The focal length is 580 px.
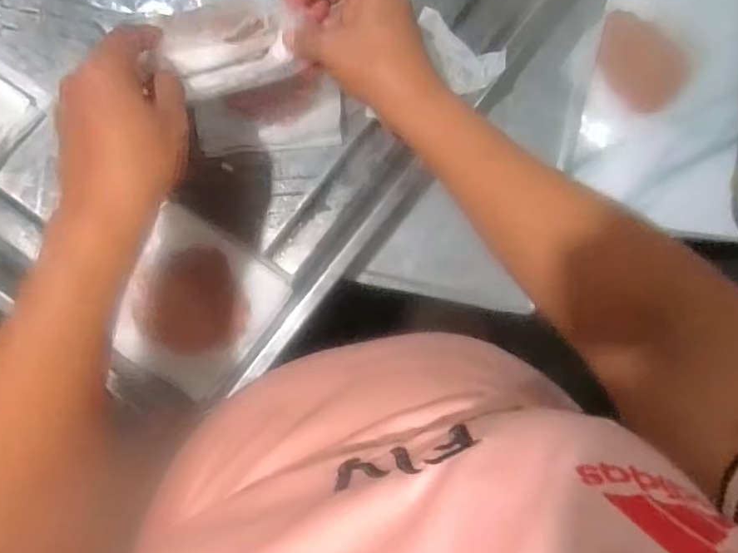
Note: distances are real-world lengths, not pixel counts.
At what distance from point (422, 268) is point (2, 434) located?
12.76 inches

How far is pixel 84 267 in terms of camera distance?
0.299m

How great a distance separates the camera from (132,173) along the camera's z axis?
32.2cm

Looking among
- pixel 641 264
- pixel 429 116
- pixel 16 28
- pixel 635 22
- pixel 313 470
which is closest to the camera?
pixel 313 470

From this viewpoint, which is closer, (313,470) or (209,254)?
(313,470)

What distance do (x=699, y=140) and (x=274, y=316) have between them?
423mm

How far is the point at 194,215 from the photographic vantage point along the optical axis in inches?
18.53

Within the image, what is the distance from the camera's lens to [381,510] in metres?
0.197

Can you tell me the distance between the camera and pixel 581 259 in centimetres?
30.1

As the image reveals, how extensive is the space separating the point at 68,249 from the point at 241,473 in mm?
142

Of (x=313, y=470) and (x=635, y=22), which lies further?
(x=635, y=22)

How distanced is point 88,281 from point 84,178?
0.180ft

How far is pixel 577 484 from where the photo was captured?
0.181 meters

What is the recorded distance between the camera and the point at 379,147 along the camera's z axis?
1.621 ft

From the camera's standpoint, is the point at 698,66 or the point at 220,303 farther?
the point at 698,66

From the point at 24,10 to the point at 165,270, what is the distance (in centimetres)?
23.5

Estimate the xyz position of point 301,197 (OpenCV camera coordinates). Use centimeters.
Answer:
(-5.6, -6.6, 49.1)

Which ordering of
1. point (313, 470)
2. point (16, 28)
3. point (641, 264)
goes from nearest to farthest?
point (313, 470), point (641, 264), point (16, 28)

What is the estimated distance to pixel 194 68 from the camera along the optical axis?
1.265ft

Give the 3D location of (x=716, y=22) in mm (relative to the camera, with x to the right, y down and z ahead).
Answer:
(323, -236, 522)

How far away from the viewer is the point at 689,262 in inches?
11.41

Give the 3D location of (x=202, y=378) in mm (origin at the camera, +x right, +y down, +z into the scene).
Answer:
(-127, 79, 459)
